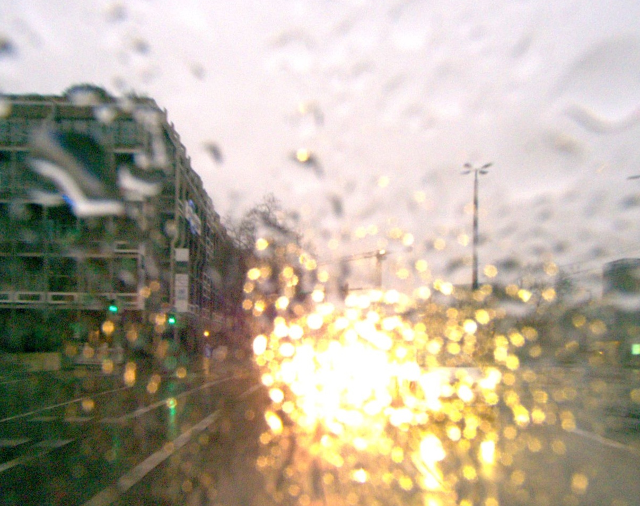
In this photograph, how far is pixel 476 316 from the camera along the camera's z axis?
35454 millimetres

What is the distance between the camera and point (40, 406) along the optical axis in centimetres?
1129

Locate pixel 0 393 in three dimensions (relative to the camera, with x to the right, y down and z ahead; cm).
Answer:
(-1234, 532, 1730)

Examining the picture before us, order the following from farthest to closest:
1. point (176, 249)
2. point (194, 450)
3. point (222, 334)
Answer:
point (222, 334), point (176, 249), point (194, 450)

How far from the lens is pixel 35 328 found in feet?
141

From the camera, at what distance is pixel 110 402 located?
11.8m

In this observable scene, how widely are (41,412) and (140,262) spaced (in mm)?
28909

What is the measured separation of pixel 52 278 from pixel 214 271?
2019 centimetres

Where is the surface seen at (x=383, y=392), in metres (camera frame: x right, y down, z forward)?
(1.79, 3.97, 13.41)

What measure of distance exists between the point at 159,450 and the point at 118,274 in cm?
3379

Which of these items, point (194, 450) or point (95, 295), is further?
point (95, 295)

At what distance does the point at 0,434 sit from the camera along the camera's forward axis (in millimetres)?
8045

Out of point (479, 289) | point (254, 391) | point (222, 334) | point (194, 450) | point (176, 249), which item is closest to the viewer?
point (194, 450)

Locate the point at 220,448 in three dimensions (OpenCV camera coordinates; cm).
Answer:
(-156, 303, 702)

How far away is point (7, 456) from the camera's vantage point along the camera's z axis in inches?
257

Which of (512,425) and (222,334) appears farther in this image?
(222,334)

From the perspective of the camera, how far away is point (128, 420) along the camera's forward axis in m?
9.51

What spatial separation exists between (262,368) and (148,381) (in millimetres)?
13608

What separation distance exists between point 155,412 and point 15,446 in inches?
147

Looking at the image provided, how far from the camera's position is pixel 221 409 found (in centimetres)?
1118

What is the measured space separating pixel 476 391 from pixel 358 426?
3.52 m

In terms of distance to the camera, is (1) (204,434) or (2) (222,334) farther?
(2) (222,334)

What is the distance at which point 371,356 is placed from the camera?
36.6 metres
